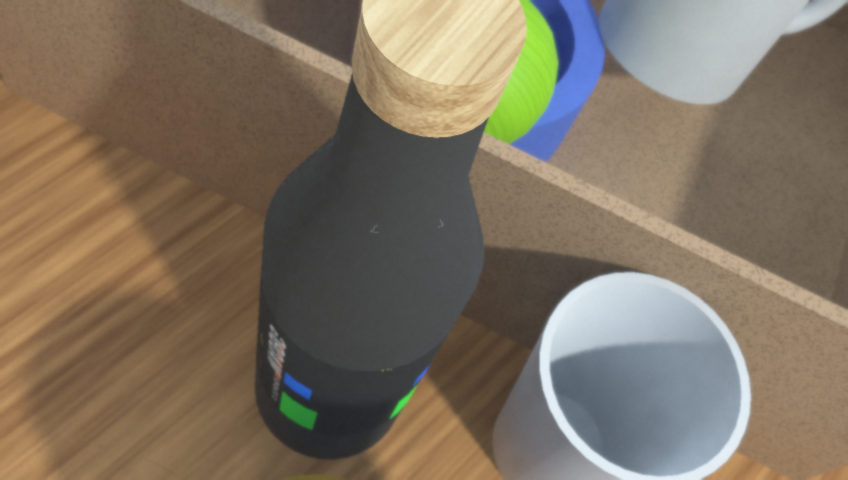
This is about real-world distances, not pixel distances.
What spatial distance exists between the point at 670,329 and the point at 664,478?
0.06m

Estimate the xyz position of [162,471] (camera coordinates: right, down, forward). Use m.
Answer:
(-0.098, 0.087, 0.342)

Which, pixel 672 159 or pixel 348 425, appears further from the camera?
pixel 672 159

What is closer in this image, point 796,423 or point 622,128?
point 796,423

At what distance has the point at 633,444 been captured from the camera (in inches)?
13.73

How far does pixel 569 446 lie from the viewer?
275 mm

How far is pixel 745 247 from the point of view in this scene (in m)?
0.43

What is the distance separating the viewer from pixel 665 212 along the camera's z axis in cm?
43.0

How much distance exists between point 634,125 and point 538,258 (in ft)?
0.50

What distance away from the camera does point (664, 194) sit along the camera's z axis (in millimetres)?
435

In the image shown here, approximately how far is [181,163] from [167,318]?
6.6 centimetres

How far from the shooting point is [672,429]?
1.061 ft

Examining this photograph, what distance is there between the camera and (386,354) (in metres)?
0.24

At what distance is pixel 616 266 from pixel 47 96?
24.8 cm

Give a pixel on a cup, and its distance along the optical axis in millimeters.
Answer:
(626, 388), 351 millimeters

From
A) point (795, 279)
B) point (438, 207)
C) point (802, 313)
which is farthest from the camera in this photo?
point (795, 279)

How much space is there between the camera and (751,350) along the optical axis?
12.46 inches

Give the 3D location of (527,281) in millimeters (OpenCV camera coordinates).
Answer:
(39, 16, 343)
